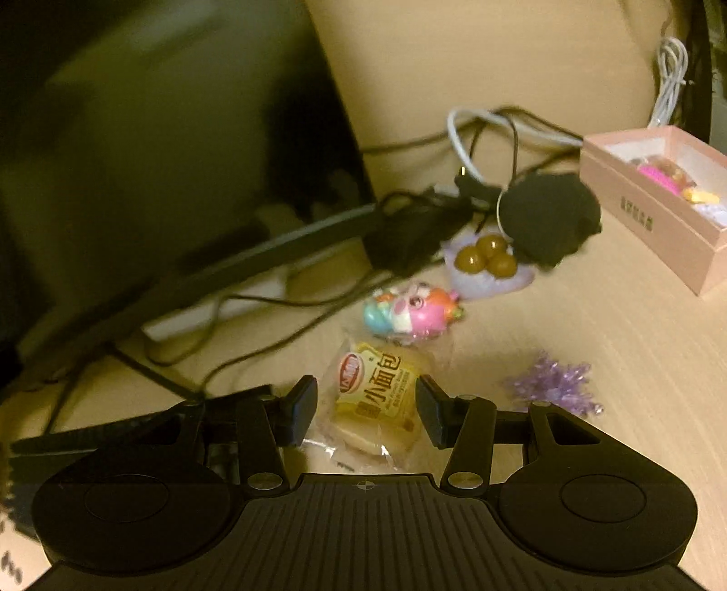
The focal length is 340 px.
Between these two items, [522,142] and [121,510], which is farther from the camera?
[522,142]

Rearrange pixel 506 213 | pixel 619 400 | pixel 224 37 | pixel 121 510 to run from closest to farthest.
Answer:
pixel 121 510, pixel 224 37, pixel 619 400, pixel 506 213

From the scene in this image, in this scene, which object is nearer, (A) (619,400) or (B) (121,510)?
(B) (121,510)

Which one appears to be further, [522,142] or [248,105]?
[522,142]

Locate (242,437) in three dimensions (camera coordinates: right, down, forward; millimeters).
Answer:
(-30, 34, 78)

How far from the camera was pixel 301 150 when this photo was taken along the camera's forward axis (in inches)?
7.54

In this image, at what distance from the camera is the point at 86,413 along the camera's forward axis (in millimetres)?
323

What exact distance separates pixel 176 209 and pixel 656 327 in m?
0.363

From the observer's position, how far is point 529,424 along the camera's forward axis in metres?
0.084

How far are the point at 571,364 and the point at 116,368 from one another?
49.6 centimetres

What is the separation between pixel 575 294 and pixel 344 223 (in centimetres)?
19.7

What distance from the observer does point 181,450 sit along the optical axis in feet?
0.215

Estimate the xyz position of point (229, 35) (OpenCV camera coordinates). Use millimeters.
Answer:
(-75, -150, 138)

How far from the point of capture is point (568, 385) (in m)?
0.202

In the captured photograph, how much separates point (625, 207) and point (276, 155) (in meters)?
0.303

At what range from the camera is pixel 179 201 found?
190mm

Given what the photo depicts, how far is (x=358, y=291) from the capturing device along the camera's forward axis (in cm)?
32.8

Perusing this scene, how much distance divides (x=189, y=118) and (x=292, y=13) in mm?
86

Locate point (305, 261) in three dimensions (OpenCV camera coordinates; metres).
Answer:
(-0.064, -0.046, 0.382)

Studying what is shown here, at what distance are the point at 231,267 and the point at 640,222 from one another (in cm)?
34.4

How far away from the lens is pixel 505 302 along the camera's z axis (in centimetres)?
26.9

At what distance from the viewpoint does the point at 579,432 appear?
0.238 feet

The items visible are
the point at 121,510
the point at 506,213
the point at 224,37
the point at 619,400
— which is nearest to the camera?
the point at 121,510
